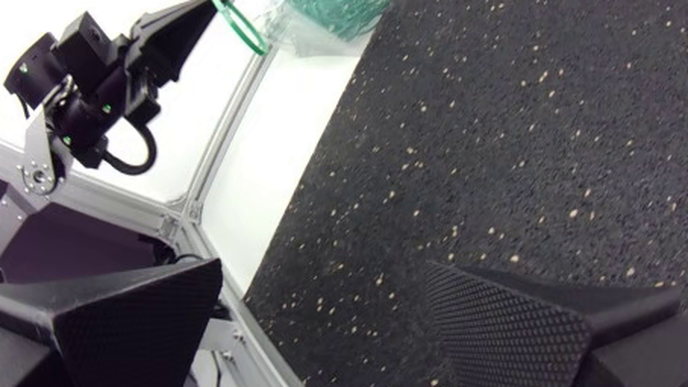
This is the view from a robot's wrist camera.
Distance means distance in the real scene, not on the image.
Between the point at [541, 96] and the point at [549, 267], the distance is 149 millimetres.
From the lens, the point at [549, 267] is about 223 millimetres away.
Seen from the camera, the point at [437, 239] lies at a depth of 303 millimetres.
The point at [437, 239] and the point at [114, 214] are 667 millimetres apart.
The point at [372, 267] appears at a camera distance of 346 millimetres.
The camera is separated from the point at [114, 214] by 630 millimetres.
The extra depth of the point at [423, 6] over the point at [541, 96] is 150 millimetres.
